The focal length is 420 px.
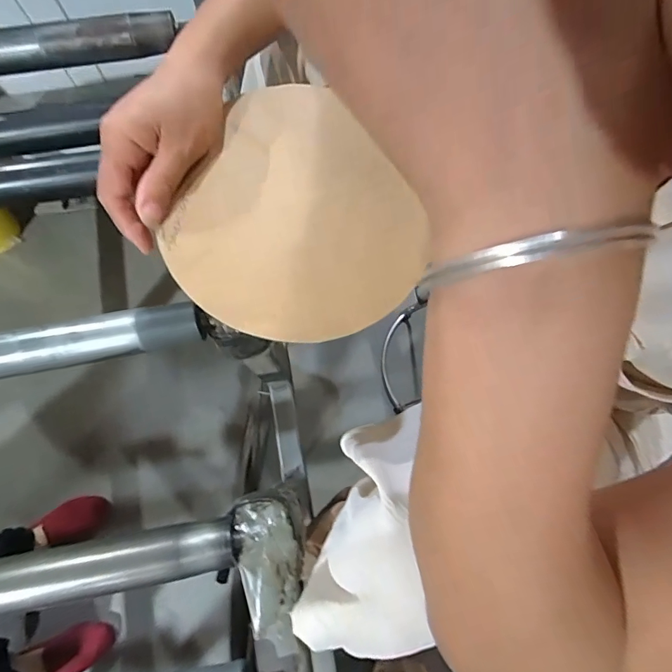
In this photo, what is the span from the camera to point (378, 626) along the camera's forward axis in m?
0.268

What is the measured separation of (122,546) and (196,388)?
2.410 ft

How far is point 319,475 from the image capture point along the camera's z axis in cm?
99.4

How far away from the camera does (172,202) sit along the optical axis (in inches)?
11.52

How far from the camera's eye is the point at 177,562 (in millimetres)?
329

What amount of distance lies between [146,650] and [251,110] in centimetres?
107.6

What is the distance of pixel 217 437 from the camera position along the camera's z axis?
101.7 cm

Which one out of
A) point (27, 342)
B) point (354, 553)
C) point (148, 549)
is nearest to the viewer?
point (354, 553)

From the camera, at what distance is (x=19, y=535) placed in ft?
2.831

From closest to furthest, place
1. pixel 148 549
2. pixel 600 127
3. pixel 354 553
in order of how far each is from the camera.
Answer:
1. pixel 600 127
2. pixel 354 553
3. pixel 148 549

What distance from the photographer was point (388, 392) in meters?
1.046

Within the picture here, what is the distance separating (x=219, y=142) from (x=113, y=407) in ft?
2.950

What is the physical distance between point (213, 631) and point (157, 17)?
3.620 ft

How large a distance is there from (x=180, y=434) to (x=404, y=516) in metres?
0.865

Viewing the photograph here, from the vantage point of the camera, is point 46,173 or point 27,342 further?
point 46,173

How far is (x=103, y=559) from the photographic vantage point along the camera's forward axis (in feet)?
1.078

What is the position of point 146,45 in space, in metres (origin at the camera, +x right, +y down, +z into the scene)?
(-0.206, -0.316, 0.462)

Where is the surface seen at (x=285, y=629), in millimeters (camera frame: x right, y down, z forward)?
(-40, 233, 337)

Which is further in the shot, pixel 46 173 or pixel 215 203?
pixel 46 173

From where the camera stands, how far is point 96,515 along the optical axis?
938mm

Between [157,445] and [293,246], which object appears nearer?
[293,246]

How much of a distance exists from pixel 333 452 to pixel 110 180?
84.7 centimetres

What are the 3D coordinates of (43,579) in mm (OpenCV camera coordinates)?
(-224, 187, 326)
